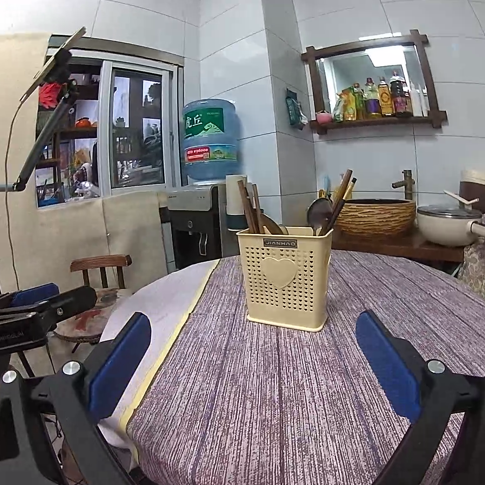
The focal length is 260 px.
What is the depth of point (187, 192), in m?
1.09
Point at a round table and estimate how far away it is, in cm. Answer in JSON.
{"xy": [294, 388], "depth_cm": 25.9}
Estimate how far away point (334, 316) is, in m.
0.42
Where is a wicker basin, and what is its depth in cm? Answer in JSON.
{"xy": [375, 217], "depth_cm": 88.4}
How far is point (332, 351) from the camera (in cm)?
32.0
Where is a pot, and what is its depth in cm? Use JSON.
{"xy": [447, 224], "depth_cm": 68.1}
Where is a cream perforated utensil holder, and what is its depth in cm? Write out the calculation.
Position in the image: (285, 279)
Edges: (243, 274), (327, 280)
Apparent size = √((327 − 243)² + (280 − 274)²) = 84 px
Real size ≈ 13.4 cm
Depth = focal length × real size / apparent size = 260 × 13.4 / 84 = 41.5 cm
